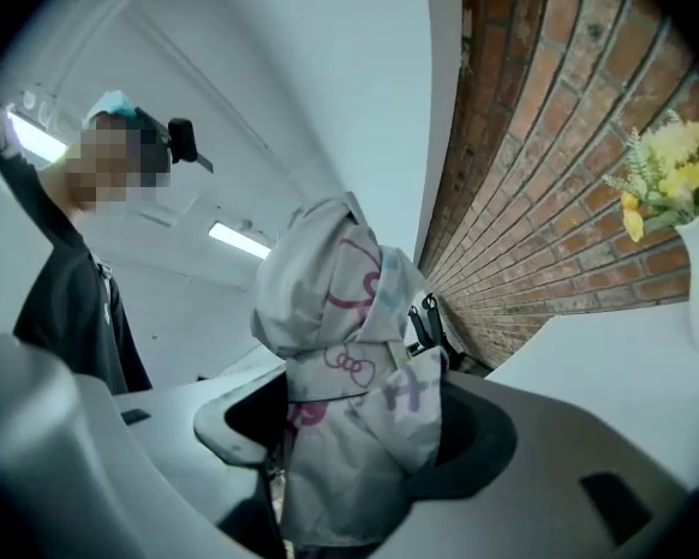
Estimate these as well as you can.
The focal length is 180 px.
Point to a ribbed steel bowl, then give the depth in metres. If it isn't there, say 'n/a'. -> n/a
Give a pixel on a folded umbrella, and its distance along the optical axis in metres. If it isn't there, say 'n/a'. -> (347, 371), 0.08 meters
